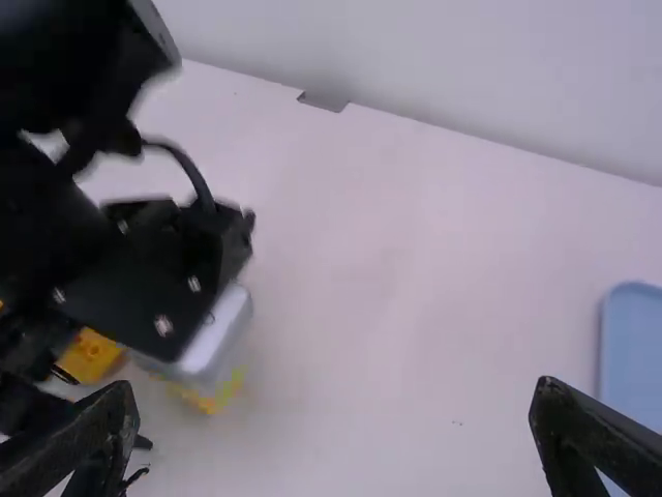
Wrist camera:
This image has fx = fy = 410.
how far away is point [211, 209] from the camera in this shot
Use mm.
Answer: 170 millimeters.
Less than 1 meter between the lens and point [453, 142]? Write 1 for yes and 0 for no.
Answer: 1
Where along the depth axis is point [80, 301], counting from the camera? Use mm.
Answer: 152 millimeters.
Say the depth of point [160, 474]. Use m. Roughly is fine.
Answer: 0.24 meters.
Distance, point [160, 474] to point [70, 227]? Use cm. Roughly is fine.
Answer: 17 centimeters.
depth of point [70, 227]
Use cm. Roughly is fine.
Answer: 16 centimeters.
